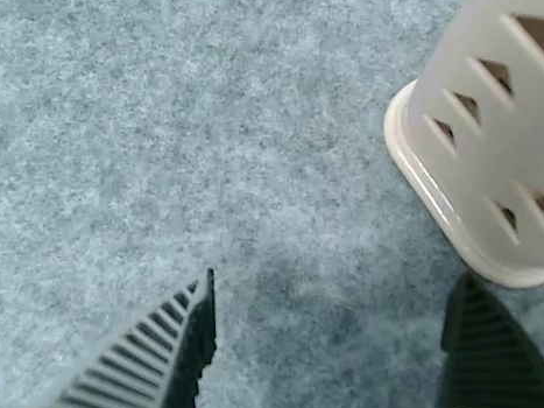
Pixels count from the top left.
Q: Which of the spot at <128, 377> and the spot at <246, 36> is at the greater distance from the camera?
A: The spot at <246, 36>.
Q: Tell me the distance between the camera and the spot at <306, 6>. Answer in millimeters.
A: Around 157 mm.
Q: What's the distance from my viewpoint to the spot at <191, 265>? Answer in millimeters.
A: Around 142 mm.
